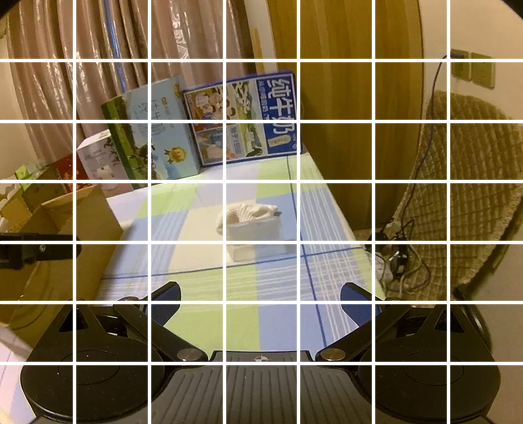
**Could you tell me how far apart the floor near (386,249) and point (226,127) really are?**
59.0 centimeters

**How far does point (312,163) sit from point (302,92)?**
22.8 centimeters

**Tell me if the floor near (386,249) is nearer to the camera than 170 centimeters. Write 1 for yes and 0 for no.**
1

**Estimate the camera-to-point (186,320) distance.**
30.2 centimeters

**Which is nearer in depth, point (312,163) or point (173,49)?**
Point (312,163)

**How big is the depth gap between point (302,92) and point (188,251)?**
20.4 centimeters

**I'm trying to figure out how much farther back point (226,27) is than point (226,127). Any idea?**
45.7 centimeters

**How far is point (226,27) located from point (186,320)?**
146.2 centimeters

